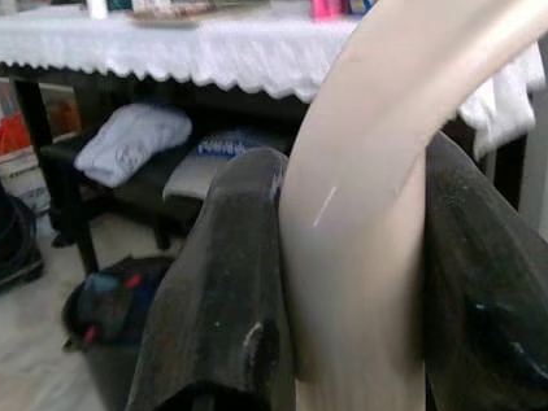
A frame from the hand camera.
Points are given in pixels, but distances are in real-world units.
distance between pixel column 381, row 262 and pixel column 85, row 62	45.6 inches
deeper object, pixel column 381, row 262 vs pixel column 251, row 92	Pixel column 251, row 92
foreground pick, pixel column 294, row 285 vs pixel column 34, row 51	Pixel column 294, row 285
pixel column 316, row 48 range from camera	30.3 inches
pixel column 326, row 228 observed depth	2.6 inches
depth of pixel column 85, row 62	43.3 inches
